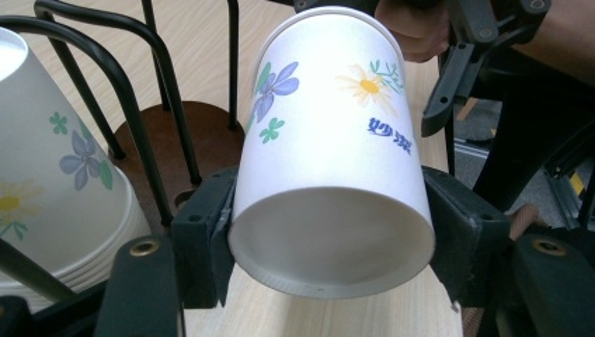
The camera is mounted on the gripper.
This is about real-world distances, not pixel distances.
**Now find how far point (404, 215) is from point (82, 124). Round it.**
13 cm.

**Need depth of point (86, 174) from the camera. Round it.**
12 cm.

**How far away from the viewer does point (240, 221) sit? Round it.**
7 cm.

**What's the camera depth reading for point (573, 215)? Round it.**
121 cm.

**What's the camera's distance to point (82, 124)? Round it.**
13 cm.

